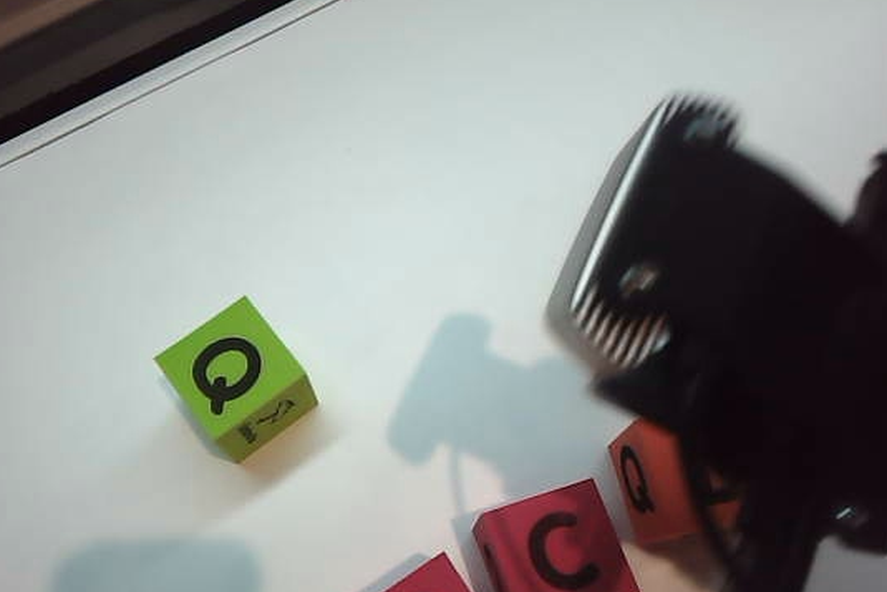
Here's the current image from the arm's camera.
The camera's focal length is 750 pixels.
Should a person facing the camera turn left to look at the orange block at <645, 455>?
yes
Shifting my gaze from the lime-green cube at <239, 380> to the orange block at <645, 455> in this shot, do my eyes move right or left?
right
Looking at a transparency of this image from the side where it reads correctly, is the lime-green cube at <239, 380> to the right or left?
left
